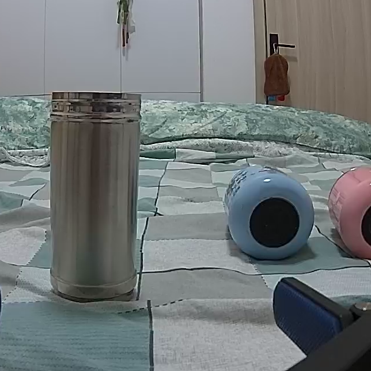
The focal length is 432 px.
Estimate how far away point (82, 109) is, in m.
0.272
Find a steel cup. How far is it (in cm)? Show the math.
Location: (95, 195)
Edges: (49, 195), (137, 197)
Size in the image = √((137 - 49)² + (197 - 195)²) = 88 px
True size ≈ 5.9 cm
Depth = focal length · true size / size in the image = 432 · 5.9 / 88 = 29.0 cm
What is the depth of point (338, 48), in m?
2.208
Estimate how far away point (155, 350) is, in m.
0.213
